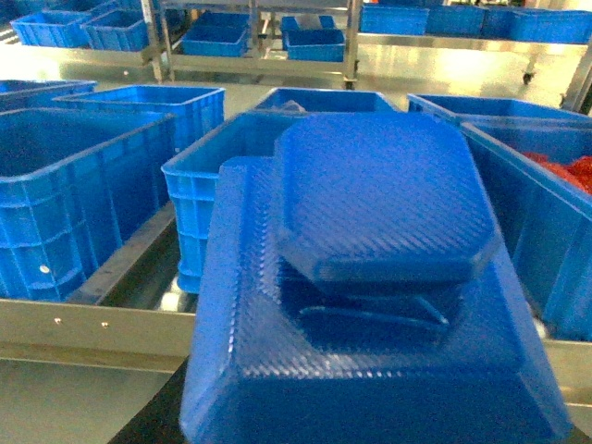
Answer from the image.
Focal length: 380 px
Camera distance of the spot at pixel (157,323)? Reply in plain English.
The spot at pixel (157,323) sits 42.8 centimeters from the camera.
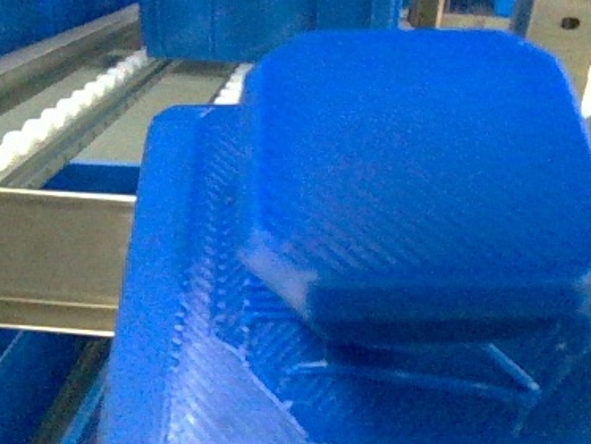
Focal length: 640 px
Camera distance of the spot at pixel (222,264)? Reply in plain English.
The spot at pixel (222,264) sits 7.3 centimeters from the camera.
